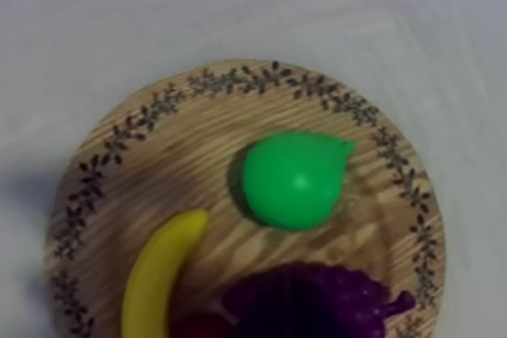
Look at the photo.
Q: How far from the camera would you say the round wooden board is? I need it in inches.
A: 12.4
Q: Determine the physical width of the pear. I need it in inches.
A: 2.8
Q: Now find how far the round wooden board at (153, 169) is from the pear at (295, 159). I need it in inches.
A: 4.4
